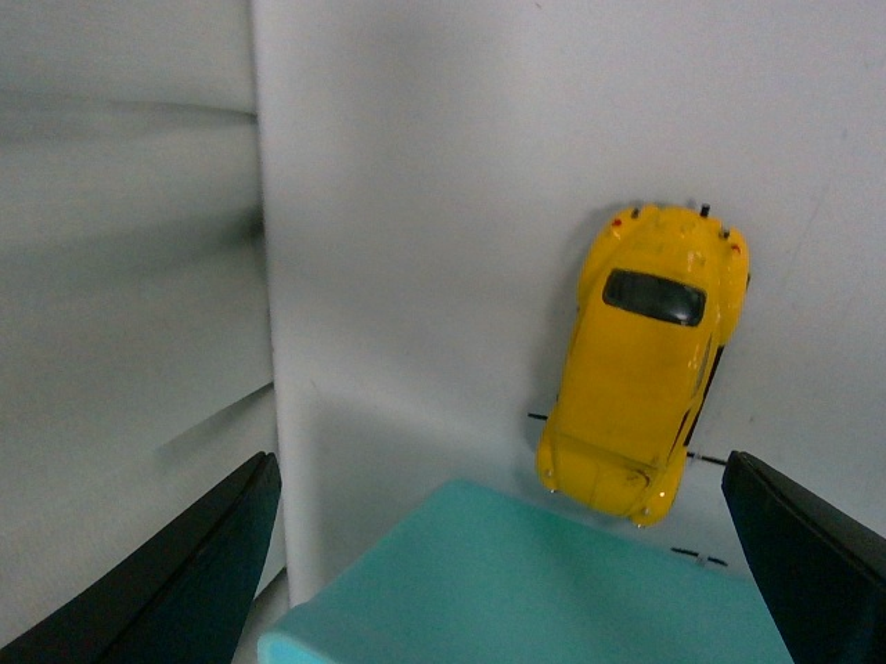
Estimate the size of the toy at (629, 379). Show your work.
Actual size ≈ 10.2 cm
Endpoints: (585, 504), (690, 209)
Size in pixels = sqrt((690 - 585)^2 + (504 - 209)^2) = 313 px
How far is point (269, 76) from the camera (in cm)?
22.6
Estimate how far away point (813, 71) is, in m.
0.149
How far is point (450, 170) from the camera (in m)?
0.204
